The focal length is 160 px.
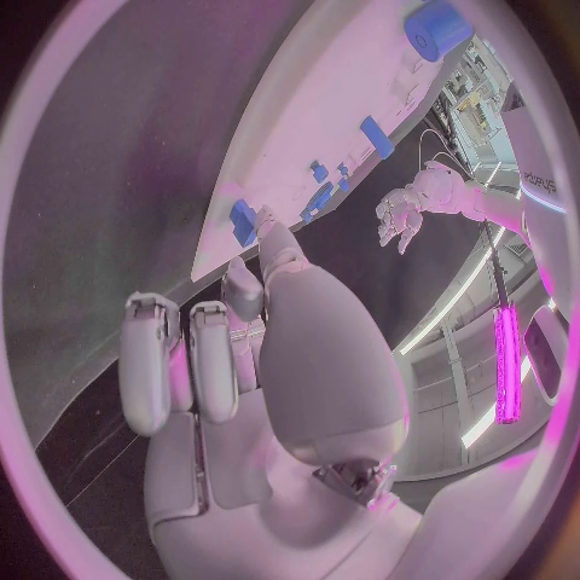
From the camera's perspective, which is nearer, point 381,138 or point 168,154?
point 168,154

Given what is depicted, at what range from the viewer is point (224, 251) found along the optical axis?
17.6 cm

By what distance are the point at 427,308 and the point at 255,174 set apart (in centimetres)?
151.7

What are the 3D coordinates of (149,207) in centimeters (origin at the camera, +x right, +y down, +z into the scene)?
(-7.1, -3.5, 6.4)

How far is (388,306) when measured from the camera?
1.121 m

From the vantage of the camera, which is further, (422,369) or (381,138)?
(422,369)

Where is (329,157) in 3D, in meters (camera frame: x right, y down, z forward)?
(0.047, -0.111, 0.145)

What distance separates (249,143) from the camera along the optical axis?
2.88 inches

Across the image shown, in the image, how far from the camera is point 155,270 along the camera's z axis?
103 mm

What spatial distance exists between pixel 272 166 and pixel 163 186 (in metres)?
0.064

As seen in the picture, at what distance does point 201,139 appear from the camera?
2.37 inches

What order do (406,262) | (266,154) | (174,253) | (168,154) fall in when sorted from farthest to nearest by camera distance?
(406,262) → (174,253) → (266,154) → (168,154)

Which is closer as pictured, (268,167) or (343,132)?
(268,167)

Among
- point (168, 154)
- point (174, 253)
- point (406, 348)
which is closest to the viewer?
point (168, 154)

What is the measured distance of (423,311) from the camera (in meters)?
1.038

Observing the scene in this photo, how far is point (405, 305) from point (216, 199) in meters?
1.413

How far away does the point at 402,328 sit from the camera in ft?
3.666

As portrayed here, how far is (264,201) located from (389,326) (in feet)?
4.476

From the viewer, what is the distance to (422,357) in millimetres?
1919

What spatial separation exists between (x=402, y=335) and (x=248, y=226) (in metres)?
1.475

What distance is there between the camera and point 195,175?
0.075 meters

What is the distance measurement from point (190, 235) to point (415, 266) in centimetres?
140.2

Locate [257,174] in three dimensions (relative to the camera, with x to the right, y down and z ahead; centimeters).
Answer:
(-1.6, -5.7, 9.0)
